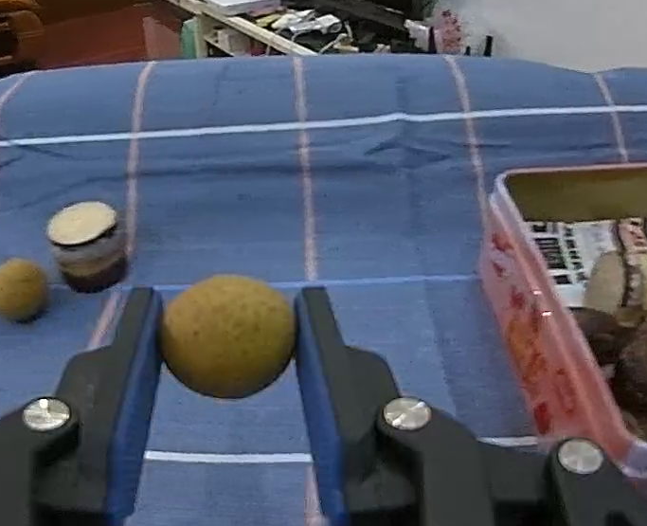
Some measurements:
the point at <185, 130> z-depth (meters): 0.295
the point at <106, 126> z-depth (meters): 0.296
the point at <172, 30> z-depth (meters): 3.361
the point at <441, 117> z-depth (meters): 0.296
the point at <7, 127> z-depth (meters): 0.296
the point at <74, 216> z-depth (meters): 0.254
